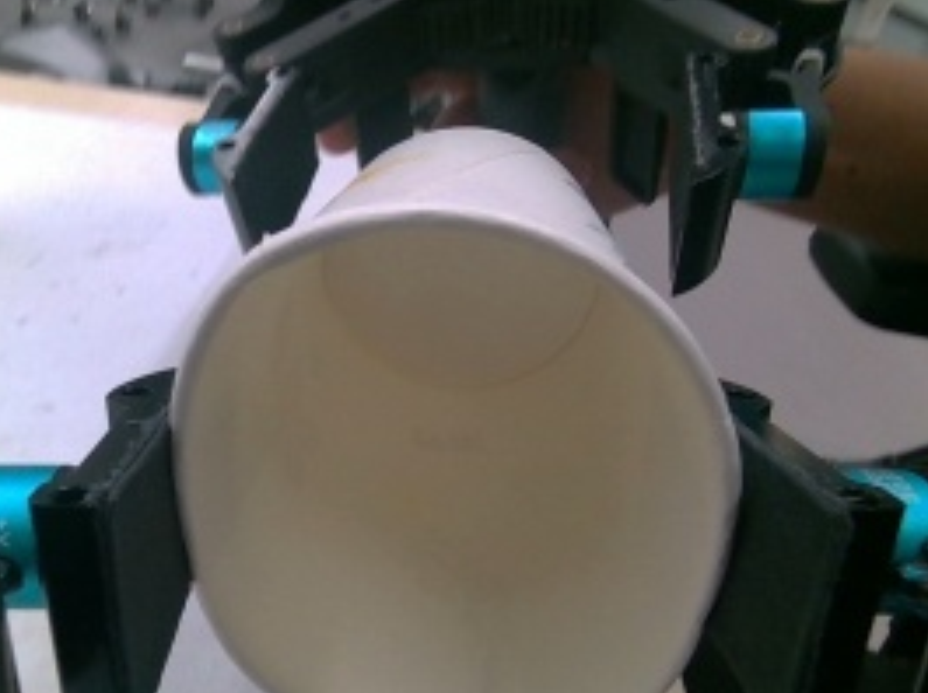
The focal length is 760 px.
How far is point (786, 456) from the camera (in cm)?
8.0
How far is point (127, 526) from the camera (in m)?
0.078
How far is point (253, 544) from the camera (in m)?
0.101
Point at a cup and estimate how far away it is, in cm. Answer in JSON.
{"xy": [456, 442], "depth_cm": 12.9}
